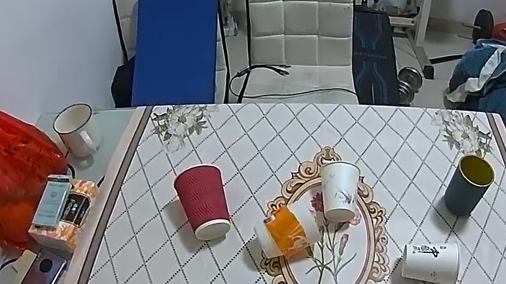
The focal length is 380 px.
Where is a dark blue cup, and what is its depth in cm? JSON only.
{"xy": [468, 186], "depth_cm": 56.3}
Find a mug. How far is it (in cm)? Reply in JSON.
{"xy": [78, 128], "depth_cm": 72.8}
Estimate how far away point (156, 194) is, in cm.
72.1
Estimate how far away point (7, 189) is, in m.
0.612
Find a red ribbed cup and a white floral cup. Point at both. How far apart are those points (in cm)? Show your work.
Red ribbed cup: at (202, 201), depth ~ 62.0 cm
White floral cup: at (340, 189), depth ~ 62.3 cm
Difference in the image plane ~ 22.9 cm
Depth difference = 62.3 - 62.0 = 0.3 cm
Straight-line distance = sqrt(difference in the image plane**2 + depth difference**2) = sqrt(22.9**2 + 0.3**2) = 22.9 cm
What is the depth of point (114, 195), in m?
0.726
